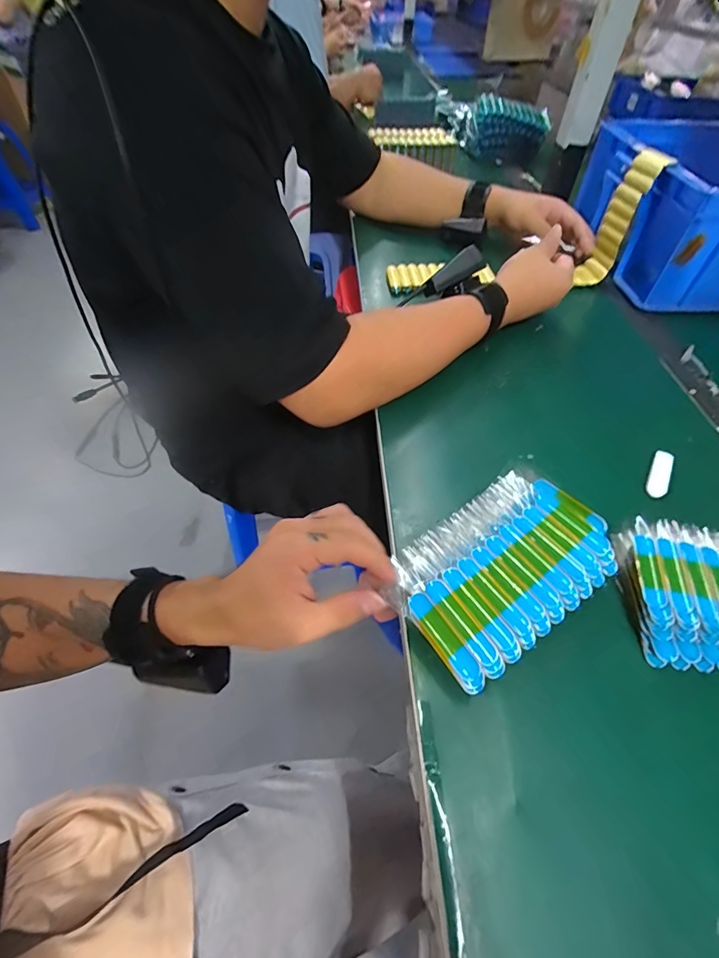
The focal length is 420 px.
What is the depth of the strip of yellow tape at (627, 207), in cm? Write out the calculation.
Endpoints: (659, 151), (578, 287)
Physical size ~ 21.9 cm
Size in the image = sqrt((659 - 578)**2 + (287 - 151)**2) = 158 px
Distance = focal length * physical size / size in the image = 420 * 21.9 / 158 = 58.2 cm
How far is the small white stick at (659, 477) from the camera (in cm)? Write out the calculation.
Endpoints: (666, 451), (654, 499)
Physical size ~ 4.6 cm
Size in the image = sqrt((666 - 654)**2 + (499 - 451)**2) = 49 px
Distance = focal length * physical size / size in the image = 420 * 4.6 / 49 = 39.4 cm
